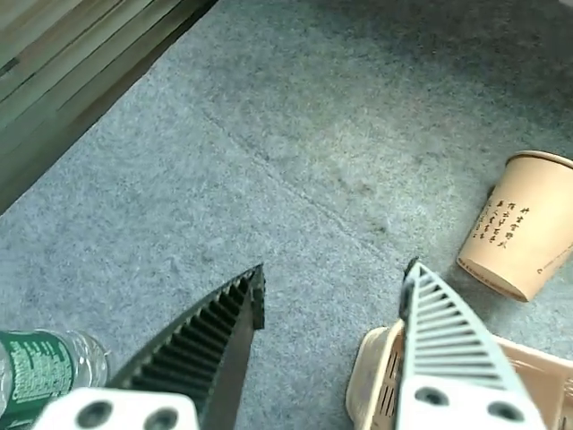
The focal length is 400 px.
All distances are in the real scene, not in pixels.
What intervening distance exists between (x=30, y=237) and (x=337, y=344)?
0.291 m

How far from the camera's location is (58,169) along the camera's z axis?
39.2 centimetres

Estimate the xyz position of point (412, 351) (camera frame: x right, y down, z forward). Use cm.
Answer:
(2.8, 3.1, 9.0)

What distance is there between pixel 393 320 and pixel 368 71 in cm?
22.8

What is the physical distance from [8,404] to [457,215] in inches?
12.88

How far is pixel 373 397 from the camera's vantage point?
159 millimetres

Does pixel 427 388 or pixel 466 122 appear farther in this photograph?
pixel 466 122

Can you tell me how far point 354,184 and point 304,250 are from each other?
0.072 meters

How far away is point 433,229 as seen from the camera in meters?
0.331

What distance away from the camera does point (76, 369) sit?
0.896ft

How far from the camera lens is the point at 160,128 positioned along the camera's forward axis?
15.46 inches

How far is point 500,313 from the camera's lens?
30.7 centimetres

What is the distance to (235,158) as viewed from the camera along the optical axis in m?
0.373

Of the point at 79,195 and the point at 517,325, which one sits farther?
the point at 79,195

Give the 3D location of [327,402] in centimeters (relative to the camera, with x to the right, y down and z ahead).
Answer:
(3.0, 14.0, 30.2)

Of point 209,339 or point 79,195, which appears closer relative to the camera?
point 209,339

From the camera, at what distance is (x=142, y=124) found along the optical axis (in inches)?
15.60
